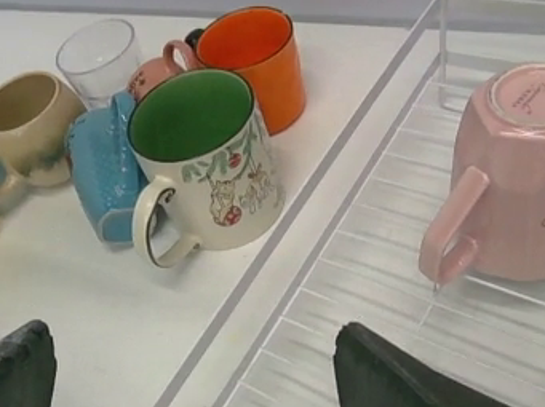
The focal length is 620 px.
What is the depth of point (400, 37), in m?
0.607
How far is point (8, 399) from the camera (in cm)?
11.4
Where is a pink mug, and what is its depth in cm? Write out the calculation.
Pixel: (515, 219)
Edges: (498, 276), (543, 64)
Apparent size = sqrt((543 - 498)^2 + (276 - 64)^2) = 217 px
Actual size: about 12.3 cm
Depth = focal length * actual size / apparent size = 620 * 12.3 / 217 = 35.1 cm
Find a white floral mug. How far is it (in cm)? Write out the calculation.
Pixel: (195, 131)
Edges: (170, 80), (217, 249)
Apparent size = sqrt((217 - 170)^2 + (249 - 80)^2) = 175 px
Actual size: about 14.2 cm
Depth = focal length * actual size / apparent size = 620 * 14.2 / 175 = 50.3 cm
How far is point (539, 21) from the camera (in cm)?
56.3
